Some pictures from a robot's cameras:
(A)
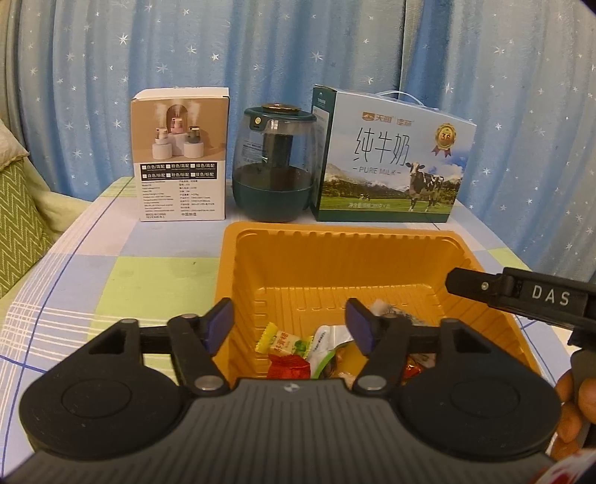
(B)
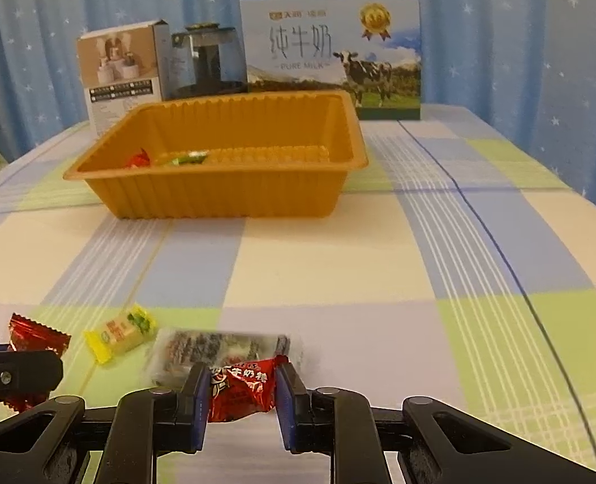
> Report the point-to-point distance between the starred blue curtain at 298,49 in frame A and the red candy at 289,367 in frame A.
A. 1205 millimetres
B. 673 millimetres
B. 673 millimetres
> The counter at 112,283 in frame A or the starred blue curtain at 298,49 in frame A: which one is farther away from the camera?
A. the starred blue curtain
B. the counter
A. the starred blue curtain
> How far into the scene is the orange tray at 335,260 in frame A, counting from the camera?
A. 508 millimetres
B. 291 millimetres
B. 291 millimetres
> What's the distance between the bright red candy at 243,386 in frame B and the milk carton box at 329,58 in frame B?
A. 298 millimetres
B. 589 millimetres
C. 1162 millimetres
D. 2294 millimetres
B. 589 millimetres
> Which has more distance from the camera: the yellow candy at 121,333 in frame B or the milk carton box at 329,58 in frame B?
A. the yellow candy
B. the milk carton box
B. the milk carton box
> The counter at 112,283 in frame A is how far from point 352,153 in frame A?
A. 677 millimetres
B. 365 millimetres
B. 365 millimetres
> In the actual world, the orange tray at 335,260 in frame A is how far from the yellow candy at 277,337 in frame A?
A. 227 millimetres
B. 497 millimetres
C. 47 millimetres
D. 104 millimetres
D. 104 millimetres
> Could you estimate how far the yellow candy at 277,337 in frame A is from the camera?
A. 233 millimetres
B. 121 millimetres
A. 233 millimetres
